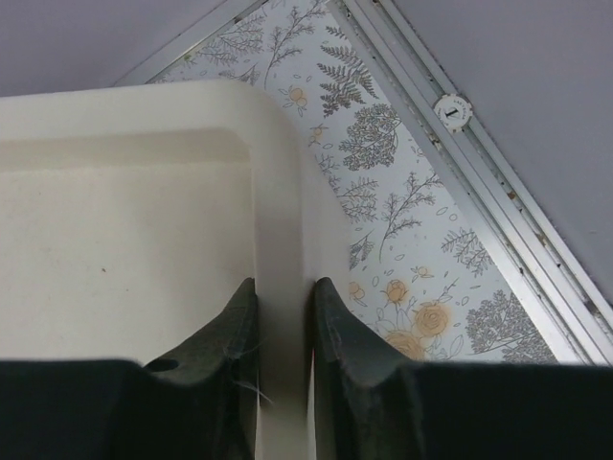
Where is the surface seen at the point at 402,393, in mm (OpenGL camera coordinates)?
(8, -13, -33)

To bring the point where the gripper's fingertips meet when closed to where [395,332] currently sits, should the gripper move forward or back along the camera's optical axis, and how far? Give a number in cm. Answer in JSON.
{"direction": "forward", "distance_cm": 22.9}

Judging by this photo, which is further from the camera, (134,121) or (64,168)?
(64,168)

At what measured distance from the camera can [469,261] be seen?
1.222ft

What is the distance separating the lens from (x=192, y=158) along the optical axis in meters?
0.145

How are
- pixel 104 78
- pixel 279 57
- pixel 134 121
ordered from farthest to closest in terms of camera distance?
pixel 104 78 → pixel 279 57 → pixel 134 121

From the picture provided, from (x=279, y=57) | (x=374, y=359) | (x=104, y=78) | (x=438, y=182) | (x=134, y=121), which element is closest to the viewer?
(x=374, y=359)

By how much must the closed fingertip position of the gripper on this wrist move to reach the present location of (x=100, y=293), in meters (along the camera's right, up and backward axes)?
(-0.070, -0.004, -0.003)

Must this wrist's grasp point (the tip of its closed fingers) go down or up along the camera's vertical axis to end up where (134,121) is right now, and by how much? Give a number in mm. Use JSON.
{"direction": "up", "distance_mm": 52}

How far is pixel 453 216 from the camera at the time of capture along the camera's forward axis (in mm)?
377

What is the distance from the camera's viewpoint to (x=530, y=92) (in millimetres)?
394

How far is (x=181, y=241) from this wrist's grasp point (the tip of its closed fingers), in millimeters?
42

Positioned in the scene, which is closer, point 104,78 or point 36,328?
point 36,328

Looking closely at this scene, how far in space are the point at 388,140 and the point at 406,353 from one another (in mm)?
195

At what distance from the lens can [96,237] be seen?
0.152 metres

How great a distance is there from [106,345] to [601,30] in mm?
460

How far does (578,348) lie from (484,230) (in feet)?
0.438

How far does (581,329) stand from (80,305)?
15.81 inches

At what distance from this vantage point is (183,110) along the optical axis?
11.9 centimetres

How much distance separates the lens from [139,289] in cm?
15.1

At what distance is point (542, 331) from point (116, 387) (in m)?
0.404

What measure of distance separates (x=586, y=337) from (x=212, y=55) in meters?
0.444

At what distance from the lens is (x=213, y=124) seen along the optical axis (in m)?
0.118

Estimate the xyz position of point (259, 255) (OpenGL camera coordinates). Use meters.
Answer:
(-0.014, -0.007, -0.117)

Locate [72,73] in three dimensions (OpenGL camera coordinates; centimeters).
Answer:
(-25.0, 16.7, -42.9)

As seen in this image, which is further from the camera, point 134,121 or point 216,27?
point 216,27

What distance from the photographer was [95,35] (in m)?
0.421
